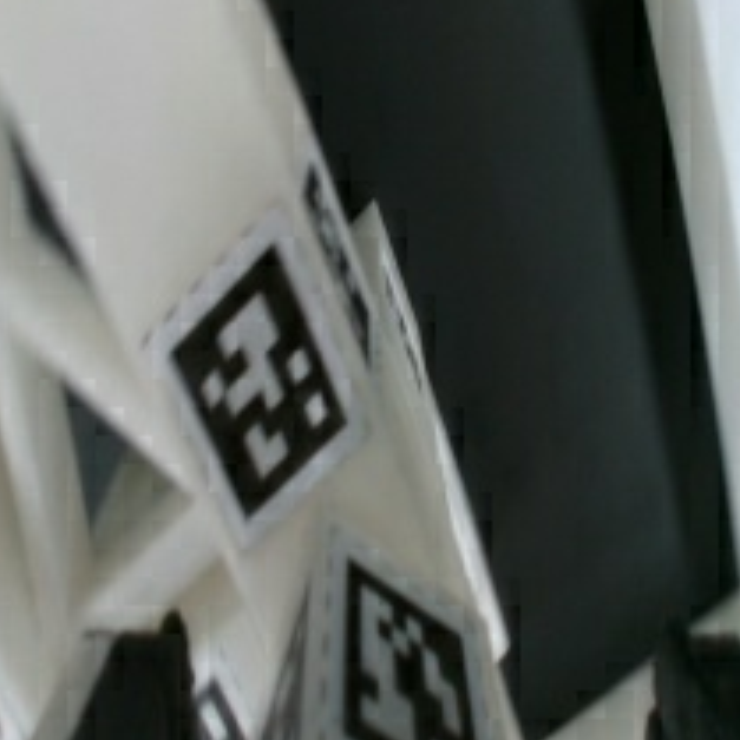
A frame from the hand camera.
* **camera range to pixel x=352, y=352:** 3 in
* **depth to pixel x=387, y=639:** 3 in
* **pixel x=681, y=79 vs pixel x=256, y=547 farther:** pixel x=681, y=79
* **depth at pixel x=26, y=192:** 7 in
* **greater camera distance (pixel x=54, y=306, pixel x=338, y=47):** pixel x=338, y=47
* **3D distance between pixel x=352, y=352 and pixel x=26, y=192:** 6 in
* **d(pixel x=681, y=79, pixel x=387, y=639):** 6 in
